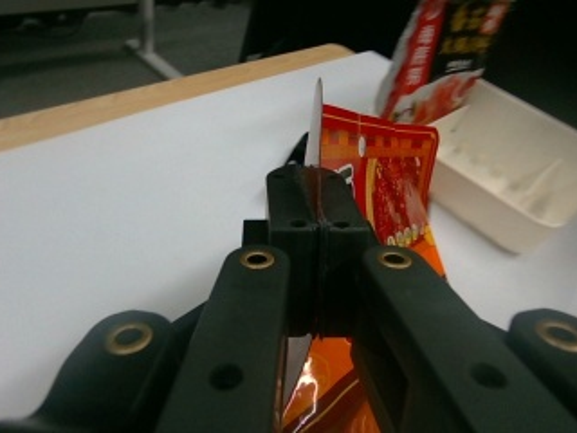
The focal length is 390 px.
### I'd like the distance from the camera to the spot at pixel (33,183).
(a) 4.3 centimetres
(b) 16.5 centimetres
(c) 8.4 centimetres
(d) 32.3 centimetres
(d)

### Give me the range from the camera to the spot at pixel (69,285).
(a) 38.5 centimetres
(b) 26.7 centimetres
(b)

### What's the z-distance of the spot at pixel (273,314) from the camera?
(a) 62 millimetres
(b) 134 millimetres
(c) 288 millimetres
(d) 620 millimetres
(a)

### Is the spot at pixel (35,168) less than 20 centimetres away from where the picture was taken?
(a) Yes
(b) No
(b)

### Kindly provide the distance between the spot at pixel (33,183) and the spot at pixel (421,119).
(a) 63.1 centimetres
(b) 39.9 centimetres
(b)

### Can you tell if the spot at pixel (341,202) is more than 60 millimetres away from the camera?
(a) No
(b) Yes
(b)

